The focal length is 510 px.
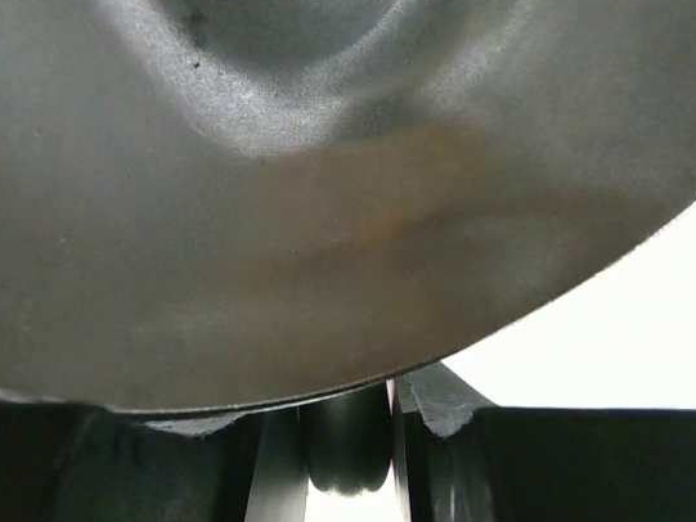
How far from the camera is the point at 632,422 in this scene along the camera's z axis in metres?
0.032

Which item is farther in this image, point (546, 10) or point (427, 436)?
point (546, 10)

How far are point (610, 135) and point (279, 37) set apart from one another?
0.239ft

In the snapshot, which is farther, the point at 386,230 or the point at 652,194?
the point at 386,230

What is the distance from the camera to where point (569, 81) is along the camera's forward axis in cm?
9.9

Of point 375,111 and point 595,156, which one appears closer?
point 595,156

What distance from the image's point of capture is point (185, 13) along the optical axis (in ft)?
0.353

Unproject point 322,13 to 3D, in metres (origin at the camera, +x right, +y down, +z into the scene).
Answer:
(-0.006, -0.055, 0.112)

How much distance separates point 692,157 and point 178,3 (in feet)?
0.340

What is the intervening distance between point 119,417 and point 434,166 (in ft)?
0.279

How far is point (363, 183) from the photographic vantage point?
0.110m

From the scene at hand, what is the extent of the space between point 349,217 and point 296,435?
45mm

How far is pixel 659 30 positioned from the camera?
3.56 inches

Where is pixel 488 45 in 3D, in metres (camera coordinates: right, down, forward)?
(0.030, -0.047, 0.107)

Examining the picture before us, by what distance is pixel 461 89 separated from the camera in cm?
10.9

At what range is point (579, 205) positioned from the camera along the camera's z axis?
3.64 inches

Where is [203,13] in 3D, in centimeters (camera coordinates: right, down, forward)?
(-3.1, -5.3, 10.8)

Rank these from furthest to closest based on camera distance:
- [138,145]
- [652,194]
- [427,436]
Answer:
[138,145] > [652,194] > [427,436]

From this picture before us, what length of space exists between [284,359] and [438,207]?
0.146ft

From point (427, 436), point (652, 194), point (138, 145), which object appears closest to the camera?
point (427, 436)

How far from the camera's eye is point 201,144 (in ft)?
0.367

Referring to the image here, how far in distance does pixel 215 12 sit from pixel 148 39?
15mm

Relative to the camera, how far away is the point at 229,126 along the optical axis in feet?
0.376
